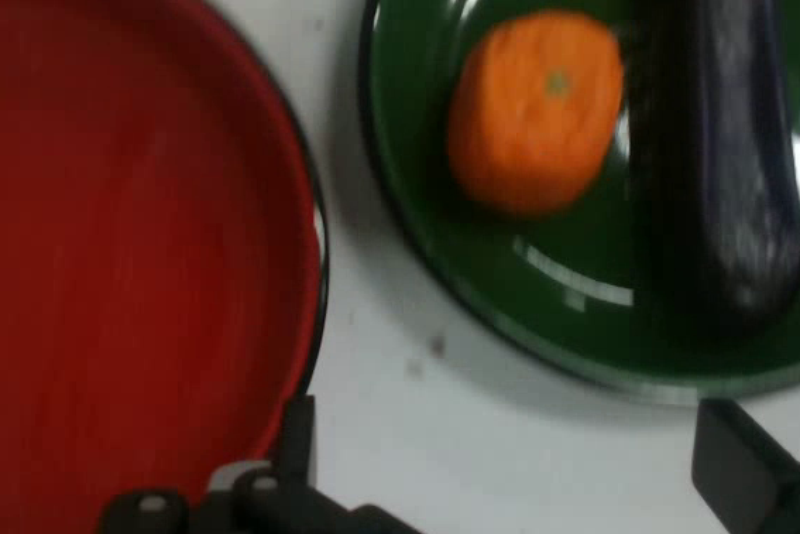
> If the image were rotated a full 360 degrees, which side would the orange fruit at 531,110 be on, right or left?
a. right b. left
a. right
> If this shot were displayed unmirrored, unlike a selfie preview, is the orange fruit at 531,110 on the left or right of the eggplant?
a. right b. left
b. left
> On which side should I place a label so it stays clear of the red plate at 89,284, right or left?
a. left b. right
b. right
